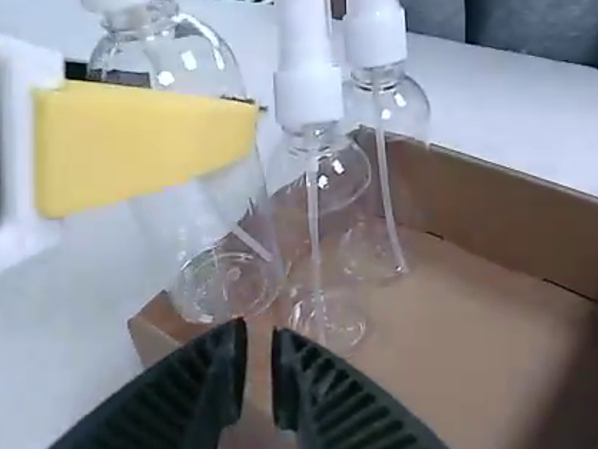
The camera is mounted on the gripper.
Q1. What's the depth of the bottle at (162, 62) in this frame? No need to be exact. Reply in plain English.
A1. The camera is separated from the bottle at (162, 62) by 17 cm.

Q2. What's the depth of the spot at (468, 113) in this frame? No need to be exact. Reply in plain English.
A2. The camera is separated from the spot at (468, 113) by 45 cm.

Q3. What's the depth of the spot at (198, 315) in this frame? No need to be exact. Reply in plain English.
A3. The camera is separated from the spot at (198, 315) by 22 cm.

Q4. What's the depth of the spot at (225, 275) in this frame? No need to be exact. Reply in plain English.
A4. The camera is separated from the spot at (225, 275) by 21 cm.

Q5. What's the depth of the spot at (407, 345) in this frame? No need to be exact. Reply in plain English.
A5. The camera is separated from the spot at (407, 345) by 30 cm.

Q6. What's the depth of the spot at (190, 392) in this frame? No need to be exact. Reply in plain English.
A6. The camera is separated from the spot at (190, 392) by 11 cm.

